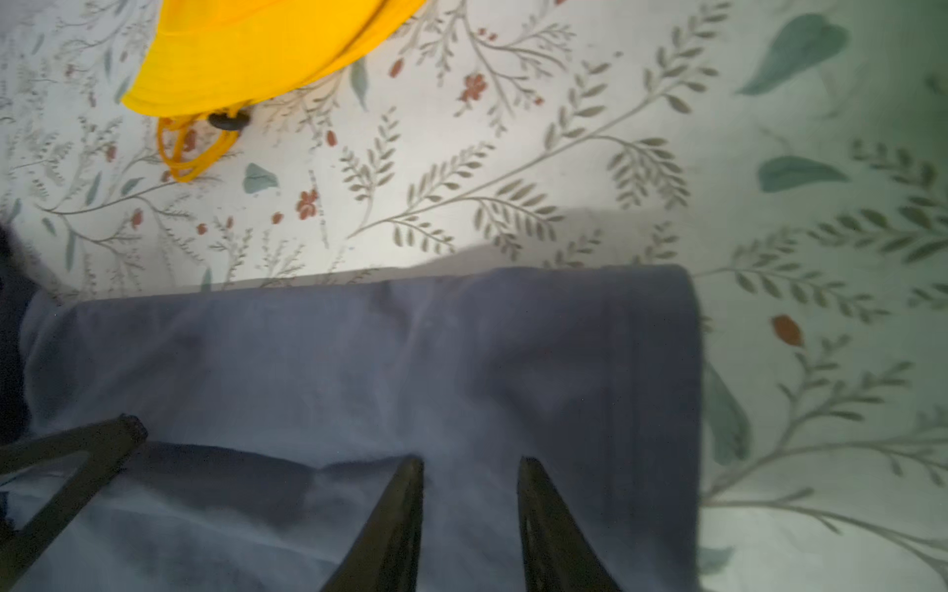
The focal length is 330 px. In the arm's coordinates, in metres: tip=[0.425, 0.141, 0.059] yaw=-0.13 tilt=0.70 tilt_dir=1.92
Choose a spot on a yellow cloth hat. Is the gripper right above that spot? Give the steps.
Yellow cloth hat: at (257, 46)
Going straight down, the gripper lands at: (511, 437)
Offset right in the picture ≈ -0.140 m
Offset up in the picture ≈ 0.193 m
Picture right, in the arm's axes = (cos(yaw), sin(yaw)) = (cos(-0.13), sin(-0.13)) = (0.992, -0.130)
Picture up, in the arm's axes = (-sin(yaw), cos(yaw)) = (0.130, 0.992)
Move = offset right × picture right + offset up × picture up = -0.140 × (0.992, -0.130) + 0.193 × (0.130, 0.992) = (-0.114, 0.210) m
Target = tip + move = (0.425, 0.141) + (-0.114, 0.210) = (0.311, 0.351) m
Length of the move = √((-0.114)² + 0.210²) = 0.239 m
Lined up (within 0.02 m)? 0.239 ≥ 0.02, so no
